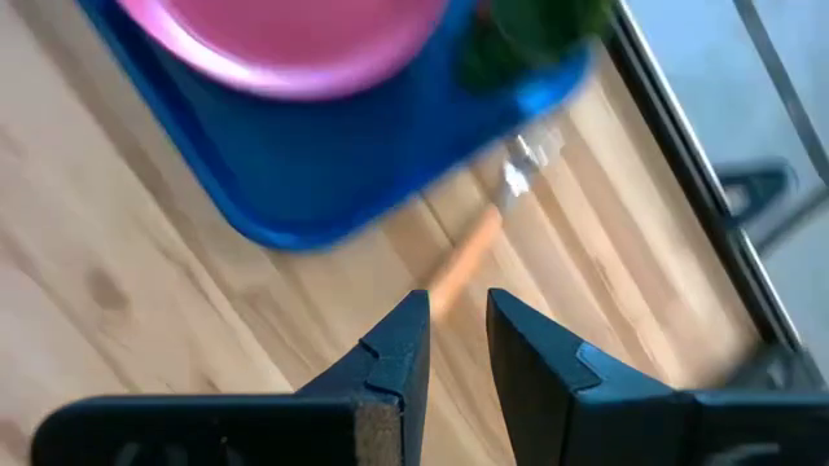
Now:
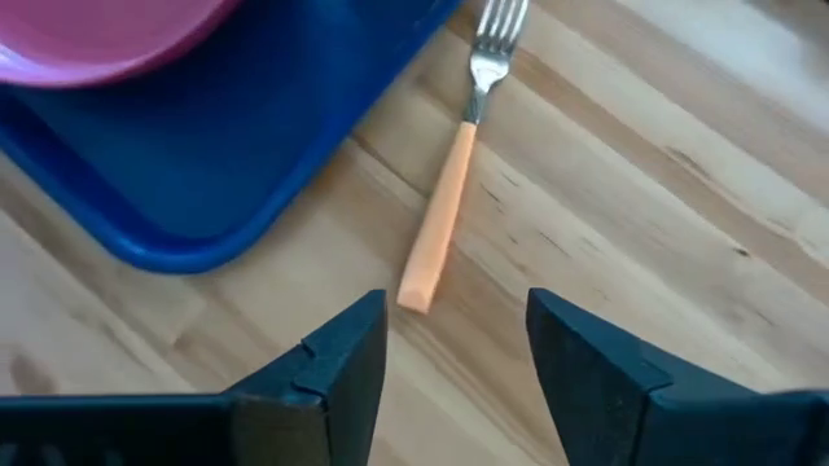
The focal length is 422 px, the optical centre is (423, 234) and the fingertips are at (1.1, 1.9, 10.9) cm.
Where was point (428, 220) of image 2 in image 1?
[452, 261]
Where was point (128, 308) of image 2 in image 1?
[209, 256]
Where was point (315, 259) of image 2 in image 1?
[367, 263]
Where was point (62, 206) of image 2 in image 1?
[191, 168]
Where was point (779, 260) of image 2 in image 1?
[626, 340]
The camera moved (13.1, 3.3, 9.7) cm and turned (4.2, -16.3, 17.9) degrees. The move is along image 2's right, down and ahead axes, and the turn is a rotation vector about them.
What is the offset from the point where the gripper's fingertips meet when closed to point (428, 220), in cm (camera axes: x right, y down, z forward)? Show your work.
Same point in image 1: (452, 261)
Lens distortion: small
Corrected for the turn = (452, 261) rotated by (-4.2, 16.3, -17.9) degrees = (590, 264)
Disparity in x = 590 - 428 = 162 px
Pixels from centre = 590 - 423 = 167 px
Depth = (focal length * move right - pixels from centre * move ahead) / disparity = (422 * 13.1 - 167 * 9.7) / 162 = (5528.2 - 1619.9) / 162 = 3908.3 / 162 = 24.1 cm
Right of the camera = (x - centre x) * depth / focal length = (428 - 423) * 24.1 / 422 = 0.3 cm
Down from the camera = (y - centre y) * depth / focal length = (220 - 234) * 24.1 / 422 = -0.8 cm
Offset = (right, down, depth) - fingertips = (0.3, -0.8, 24.1) - (1.1, 1.9, 10.9) = (-0.8, -2.7, 13.2) cm
Between the fingers? no
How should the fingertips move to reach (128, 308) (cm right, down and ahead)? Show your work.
Same point in image 1: (209, 256)
Lens distortion: small
Corrected for the turn = (209, 256) rotated by (-4.2, 16.3, -17.9) degrees = (361, 326)
Disparity in x = 361 - 128 = 233 px
Pixels from centre = 361 - 423 = -62 px
Depth = (focal length * move right - pixels from centre * move ahead) / disparity = (422 * 13.1 - (-62) * 9.7) / 233 = (5528.2 - (-601.4)) / 233 = 6129.6 / 233 = 26.3 cm
Right of the camera ≈ -18.6 cm
Down from the camera ≈ 4.7 cm
Offset = (right, down, depth) - fingertips = (-18.6, 4.7, 26.3) - (1.1, 1.9, 10.9) = (-19.7, 2.8, 15.4) cm
Between the fingers? no
